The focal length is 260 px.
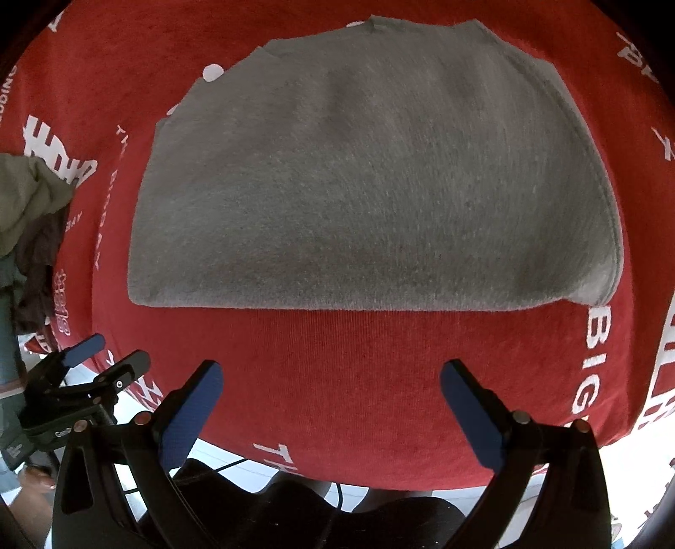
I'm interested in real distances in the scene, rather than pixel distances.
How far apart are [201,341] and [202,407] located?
13.0 cm

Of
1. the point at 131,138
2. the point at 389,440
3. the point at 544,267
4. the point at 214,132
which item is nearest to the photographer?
the point at 544,267

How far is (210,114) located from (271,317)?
0.715 feet

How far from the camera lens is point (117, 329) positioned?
0.265 m

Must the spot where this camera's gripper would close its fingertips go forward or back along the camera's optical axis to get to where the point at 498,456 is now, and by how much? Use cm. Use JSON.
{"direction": "back", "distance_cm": 7.5}

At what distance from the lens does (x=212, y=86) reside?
0.209m

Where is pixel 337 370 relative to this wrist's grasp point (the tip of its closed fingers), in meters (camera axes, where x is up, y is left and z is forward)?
(-0.018, -0.003, 0.036)

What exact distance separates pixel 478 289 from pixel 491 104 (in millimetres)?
136

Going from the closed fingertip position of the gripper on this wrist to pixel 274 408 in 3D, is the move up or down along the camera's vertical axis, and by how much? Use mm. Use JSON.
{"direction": "down", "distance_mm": 58}

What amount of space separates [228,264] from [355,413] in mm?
139

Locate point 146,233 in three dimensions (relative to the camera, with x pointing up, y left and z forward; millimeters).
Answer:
(56, 189, 213)

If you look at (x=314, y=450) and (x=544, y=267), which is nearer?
(x=544, y=267)

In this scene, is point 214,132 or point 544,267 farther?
point 214,132

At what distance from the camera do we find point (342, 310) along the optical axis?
6.39 inches

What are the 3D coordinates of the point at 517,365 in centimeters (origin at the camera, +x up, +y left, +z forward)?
(-5.0, -12.0, 13.1)

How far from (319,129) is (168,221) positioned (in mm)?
158

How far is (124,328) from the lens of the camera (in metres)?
0.256

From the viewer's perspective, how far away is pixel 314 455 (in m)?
0.186

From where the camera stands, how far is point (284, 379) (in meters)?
0.178

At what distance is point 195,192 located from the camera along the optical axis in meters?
0.196

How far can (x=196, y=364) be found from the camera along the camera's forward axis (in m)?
0.208

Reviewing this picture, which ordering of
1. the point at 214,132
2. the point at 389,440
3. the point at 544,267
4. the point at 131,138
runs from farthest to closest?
the point at 131,138 > the point at 214,132 > the point at 389,440 > the point at 544,267

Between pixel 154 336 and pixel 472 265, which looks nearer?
pixel 472 265

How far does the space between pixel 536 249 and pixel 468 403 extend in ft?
0.347

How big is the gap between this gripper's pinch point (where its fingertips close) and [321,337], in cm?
3.9

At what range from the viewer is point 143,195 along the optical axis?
8.82 inches

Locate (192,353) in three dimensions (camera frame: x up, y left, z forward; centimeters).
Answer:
(-6.0, 12.7, 20.8)
